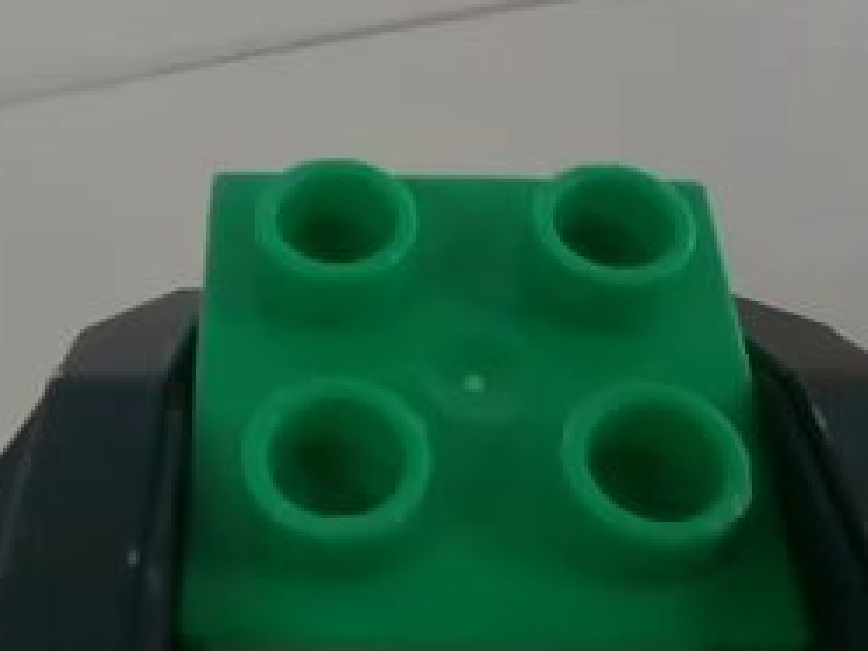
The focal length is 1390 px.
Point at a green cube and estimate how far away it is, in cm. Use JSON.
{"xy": [498, 624], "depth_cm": 6.9}
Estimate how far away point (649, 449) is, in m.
0.074
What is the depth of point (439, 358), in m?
0.079
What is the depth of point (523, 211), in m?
0.087
